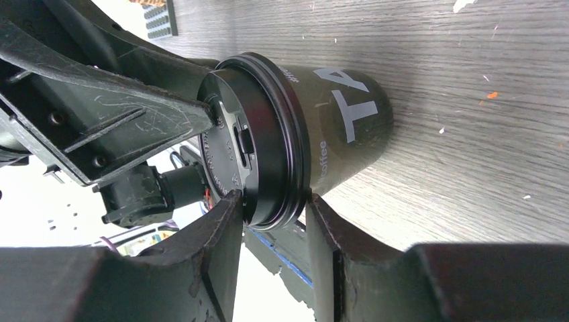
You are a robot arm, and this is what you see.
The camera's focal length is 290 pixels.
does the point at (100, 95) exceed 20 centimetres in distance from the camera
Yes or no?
no

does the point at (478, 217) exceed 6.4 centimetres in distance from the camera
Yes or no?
yes

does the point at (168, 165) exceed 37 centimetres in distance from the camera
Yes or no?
yes

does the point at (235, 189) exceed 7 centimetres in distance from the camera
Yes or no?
yes

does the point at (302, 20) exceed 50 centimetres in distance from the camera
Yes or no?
no

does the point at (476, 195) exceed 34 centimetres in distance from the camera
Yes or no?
no

